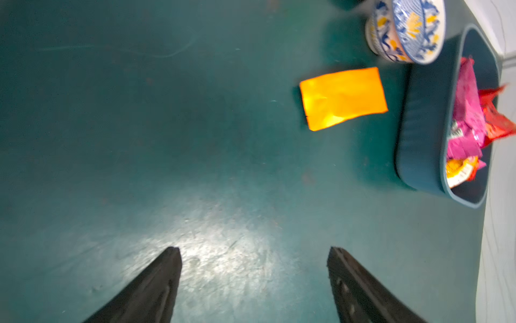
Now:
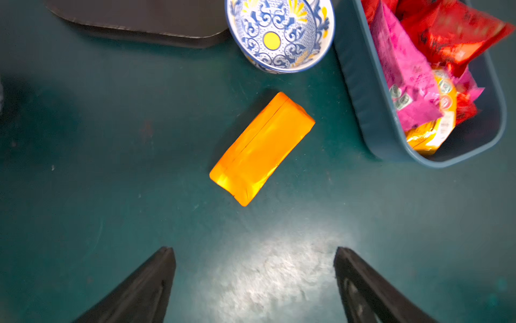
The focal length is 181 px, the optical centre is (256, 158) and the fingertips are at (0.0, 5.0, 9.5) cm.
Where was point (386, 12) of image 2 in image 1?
[469, 69]
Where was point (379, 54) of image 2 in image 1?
[453, 91]
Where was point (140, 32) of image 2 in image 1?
out of view
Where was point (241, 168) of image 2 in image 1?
[328, 97]
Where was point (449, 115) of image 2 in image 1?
[469, 167]
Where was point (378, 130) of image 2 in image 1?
[420, 147]
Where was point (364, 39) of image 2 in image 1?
[452, 73]
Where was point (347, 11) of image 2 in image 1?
[448, 48]
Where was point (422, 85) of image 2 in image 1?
[475, 127]
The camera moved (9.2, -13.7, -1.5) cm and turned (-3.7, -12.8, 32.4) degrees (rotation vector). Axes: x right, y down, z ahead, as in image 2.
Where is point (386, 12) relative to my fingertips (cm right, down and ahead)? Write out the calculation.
Same point in image 1: (469, 69)
Lens distortion: small
Without the rotation = (469, 69) rotated by (3.7, 12.8, -32.4) degrees = (485, -137)
Disparity in y = -137 − 12 = -149 px
Pixels from centre = -137 − 158 = -295 px
Depth = (focal length × move down − pixels from centre × move ahead) ÷ disparity = (181 × (-13.7) − (-295) × (-1.5)) ÷ (-149) = (-2479.7 − 442.5) ÷ (-149) = -2922.2 ÷ (-149) = 19.6 cm
Right of the camera ≈ 14.1 cm
Down from the camera ≈ -14.8 cm
Offset = (right, down, depth) − fingertips = (14.1, -14.8, 19.6) − (0.0, 5.0, 9.5) = (14.1, -19.8, 10.1) cm
Would the fingertips close on that exact spot? no
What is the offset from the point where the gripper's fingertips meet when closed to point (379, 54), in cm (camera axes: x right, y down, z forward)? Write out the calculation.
Same point in image 1: (453, 91)
Lens distortion: small
Without the rotation = (453, 91) rotated by (3.7, 12.8, -32.4) degrees = (477, -92)
Disparity in y = -92 − 54 = -146 px
Pixels from centre = -92 − 158 = -250 px
Depth = (focal length × move down − pixels from centre × move ahead) ÷ disparity = (181 × (-13.7) − (-250) × (-1.5)) ÷ (-146) = (-2479.7 − 375) ÷ (-146) = -2854.7 ÷ (-146) = 19.6 cm
Right of the camera ≈ 13.4 cm
Down from the camera ≈ -10.6 cm
Offset = (right, down, depth) − fingertips = (13.4, -10.6, 19.6) − (0.0, 5.0, 9.5) = (13.4, -15.6, 10.1) cm
Would the fingertips close on that exact spot? no
